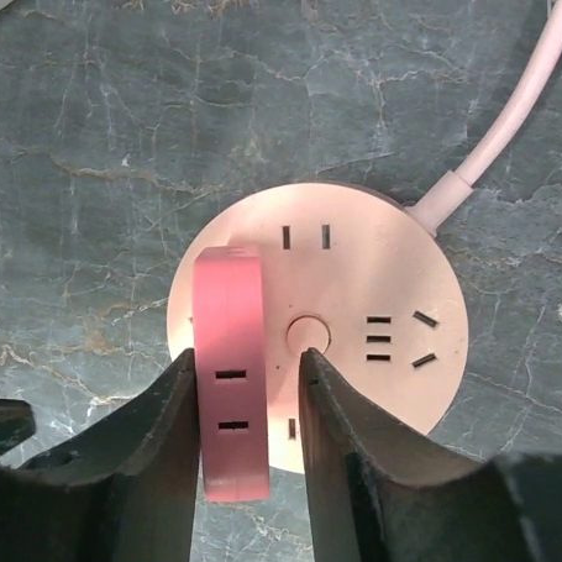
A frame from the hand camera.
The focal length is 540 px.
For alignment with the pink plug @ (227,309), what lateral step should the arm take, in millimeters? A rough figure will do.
5 millimeters to the left
